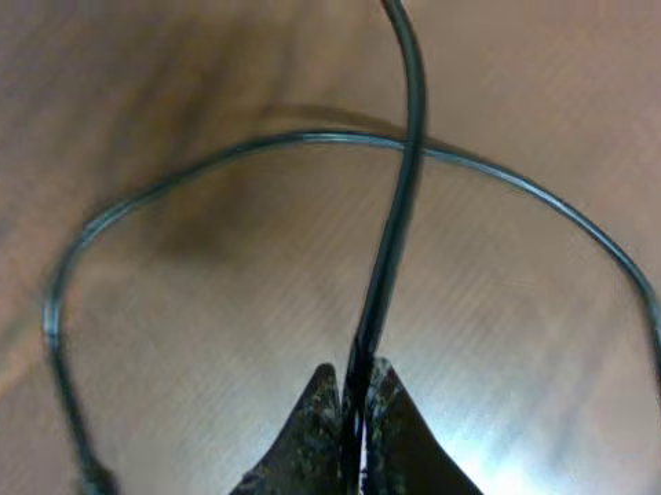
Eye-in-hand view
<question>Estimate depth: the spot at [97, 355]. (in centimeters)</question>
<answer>The camera is 16.9 cm from the spot at [97, 355].</answer>
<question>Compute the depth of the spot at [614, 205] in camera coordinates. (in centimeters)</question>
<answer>Depth: 18.4 cm.</answer>
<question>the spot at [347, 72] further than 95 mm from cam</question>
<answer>Yes</answer>
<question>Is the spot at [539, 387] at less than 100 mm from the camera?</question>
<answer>No</answer>
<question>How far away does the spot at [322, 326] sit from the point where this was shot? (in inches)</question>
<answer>6.9 in or so.</answer>
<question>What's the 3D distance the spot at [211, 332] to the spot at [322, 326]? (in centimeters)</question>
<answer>Just about 4.3 cm.</answer>
